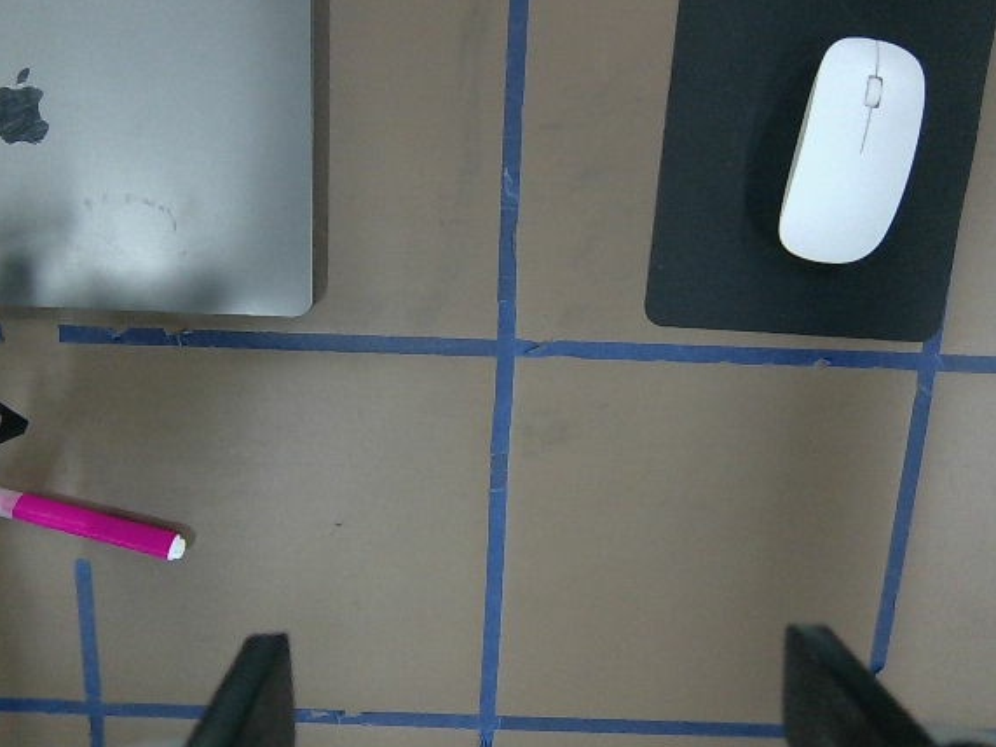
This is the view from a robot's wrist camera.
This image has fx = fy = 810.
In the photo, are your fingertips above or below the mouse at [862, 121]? below
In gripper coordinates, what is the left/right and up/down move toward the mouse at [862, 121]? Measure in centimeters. 18.2 cm to the right and 15.3 cm up
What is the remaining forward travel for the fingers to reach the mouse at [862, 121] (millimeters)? 256 mm
